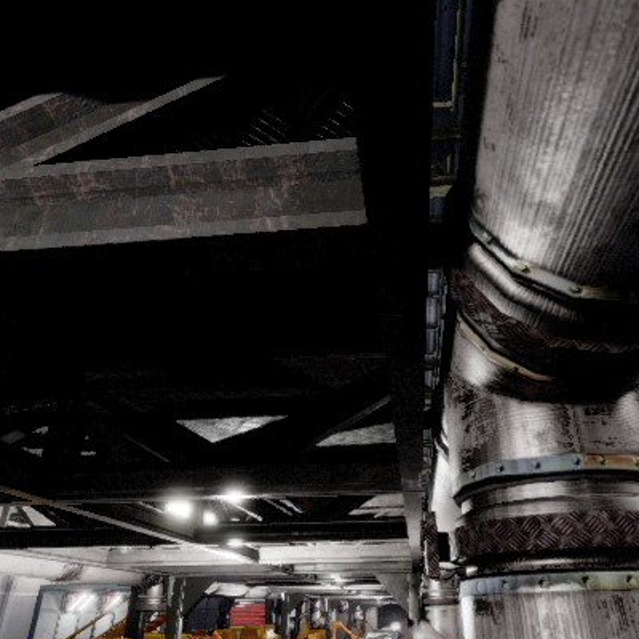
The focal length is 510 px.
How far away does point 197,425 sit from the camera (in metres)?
4.14

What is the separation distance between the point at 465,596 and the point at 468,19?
688cm

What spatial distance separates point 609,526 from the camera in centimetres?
89

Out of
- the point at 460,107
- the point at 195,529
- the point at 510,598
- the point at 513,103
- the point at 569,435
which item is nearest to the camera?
the point at 513,103

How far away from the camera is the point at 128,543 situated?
4.63m

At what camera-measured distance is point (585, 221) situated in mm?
622

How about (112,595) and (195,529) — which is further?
(112,595)

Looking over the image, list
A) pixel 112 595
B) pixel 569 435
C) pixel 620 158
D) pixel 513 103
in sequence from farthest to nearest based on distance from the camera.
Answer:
pixel 112 595, pixel 569 435, pixel 513 103, pixel 620 158

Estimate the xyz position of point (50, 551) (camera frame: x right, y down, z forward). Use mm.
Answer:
(-2937, 2585, 5666)

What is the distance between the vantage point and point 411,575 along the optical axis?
7.66 metres

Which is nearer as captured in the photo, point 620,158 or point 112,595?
point 620,158

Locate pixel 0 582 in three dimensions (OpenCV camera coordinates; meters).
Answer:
(-18.21, 15.27, 29.70)

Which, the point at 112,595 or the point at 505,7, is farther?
the point at 112,595

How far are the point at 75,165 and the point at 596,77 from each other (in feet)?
2.94

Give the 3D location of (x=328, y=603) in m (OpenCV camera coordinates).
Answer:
(0.43, 12.62, 21.48)

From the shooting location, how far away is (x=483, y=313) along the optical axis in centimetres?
89

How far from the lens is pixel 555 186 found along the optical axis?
61 cm

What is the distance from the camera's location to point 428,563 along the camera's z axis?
3.51ft

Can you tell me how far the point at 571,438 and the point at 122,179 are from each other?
1015mm

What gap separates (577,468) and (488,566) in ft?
0.93

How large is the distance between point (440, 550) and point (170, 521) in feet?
11.7

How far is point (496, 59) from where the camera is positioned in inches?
23.3

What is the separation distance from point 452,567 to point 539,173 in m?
5.18
